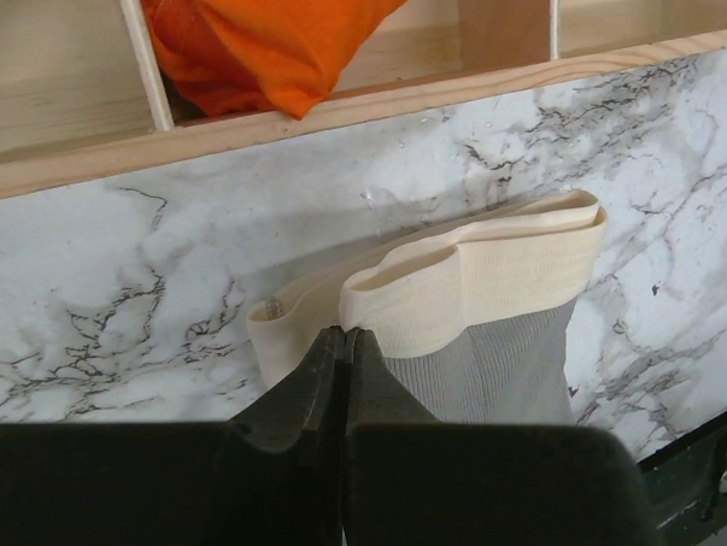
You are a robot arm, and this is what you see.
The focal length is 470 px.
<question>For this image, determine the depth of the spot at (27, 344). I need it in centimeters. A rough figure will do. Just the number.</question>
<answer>15</answer>
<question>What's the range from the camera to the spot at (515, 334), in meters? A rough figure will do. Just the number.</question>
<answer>0.21</answer>
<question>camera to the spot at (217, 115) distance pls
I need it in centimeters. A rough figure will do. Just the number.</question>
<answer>13</answer>
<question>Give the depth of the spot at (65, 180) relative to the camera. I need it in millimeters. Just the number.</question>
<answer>100</answer>
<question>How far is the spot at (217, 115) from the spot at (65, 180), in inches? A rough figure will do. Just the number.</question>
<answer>2</answer>
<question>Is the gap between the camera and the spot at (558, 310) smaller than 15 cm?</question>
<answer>nope</answer>
